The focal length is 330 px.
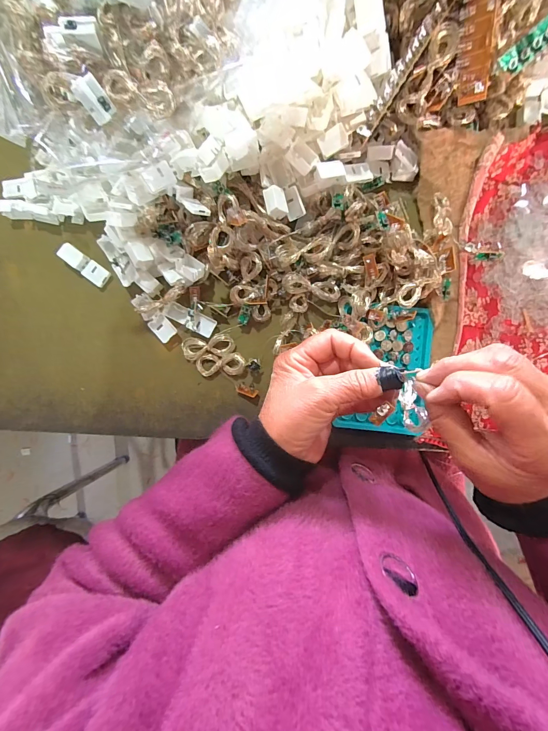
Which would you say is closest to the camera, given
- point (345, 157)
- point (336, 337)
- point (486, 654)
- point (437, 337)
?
point (486, 654)

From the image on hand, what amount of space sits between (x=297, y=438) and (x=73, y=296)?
0.932 feet

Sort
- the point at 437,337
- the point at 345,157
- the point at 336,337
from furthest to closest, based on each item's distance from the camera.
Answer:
the point at 437,337
the point at 345,157
the point at 336,337

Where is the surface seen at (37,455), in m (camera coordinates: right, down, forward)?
(-0.749, 0.286, 1.038)

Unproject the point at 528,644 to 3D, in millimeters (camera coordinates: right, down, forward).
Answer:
(145, 158, 186)

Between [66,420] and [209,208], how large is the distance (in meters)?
0.262

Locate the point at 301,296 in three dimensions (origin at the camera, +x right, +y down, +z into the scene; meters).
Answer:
(0.027, -0.069, 0.331)

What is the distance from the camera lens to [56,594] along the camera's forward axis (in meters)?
0.241

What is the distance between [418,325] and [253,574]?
0.908 ft

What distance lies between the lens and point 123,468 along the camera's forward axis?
3.427ft

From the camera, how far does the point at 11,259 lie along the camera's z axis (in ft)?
1.143

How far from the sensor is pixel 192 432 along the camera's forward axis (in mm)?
351

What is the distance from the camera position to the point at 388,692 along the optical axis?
0.164 metres

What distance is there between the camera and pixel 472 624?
0.198m

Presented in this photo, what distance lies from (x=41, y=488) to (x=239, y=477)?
1.082 m

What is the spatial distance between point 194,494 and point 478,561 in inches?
8.58

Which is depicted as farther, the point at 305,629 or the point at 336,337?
the point at 336,337

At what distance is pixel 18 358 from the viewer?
34.7cm

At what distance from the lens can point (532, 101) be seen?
336 mm

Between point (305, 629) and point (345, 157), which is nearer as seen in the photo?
point (305, 629)

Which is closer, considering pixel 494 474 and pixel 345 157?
pixel 494 474

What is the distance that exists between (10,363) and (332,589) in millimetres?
376

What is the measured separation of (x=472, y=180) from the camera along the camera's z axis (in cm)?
32.3
